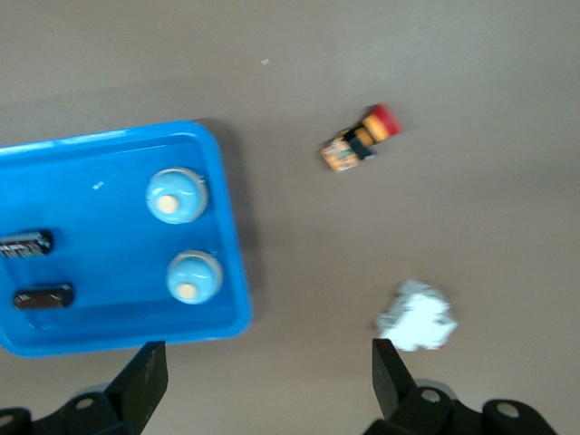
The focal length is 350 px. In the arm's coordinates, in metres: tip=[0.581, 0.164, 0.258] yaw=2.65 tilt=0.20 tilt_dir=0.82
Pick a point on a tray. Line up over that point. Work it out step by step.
Tray: pixel (119, 336)
Where the gripper would land: (291, 202)
Offset right in the picture ≈ -0.227 m
Offset up in the picture ≈ -0.176 m
Picture right, in the arm's axes = (cos(yaw), sin(yaw)) = (cos(2.65), sin(2.65)) = (-0.882, 0.472)
Picture up, in the arm's axes = (-sin(yaw), cos(yaw)) = (-0.472, -0.882)
Move = offset right * picture right + offset up * picture up = -0.227 * (-0.882, 0.472) + (-0.176) * (-0.472, -0.882) = (0.283, 0.048) m
Target = tip + move = (0.581, 0.164) + (0.283, 0.048) = (0.864, 0.212) m
Distance to move = sqrt(0.283^2 + 0.048^2) = 0.287 m
Lined up before the move (within 0.02 m)? 0.287 >= 0.02, so no
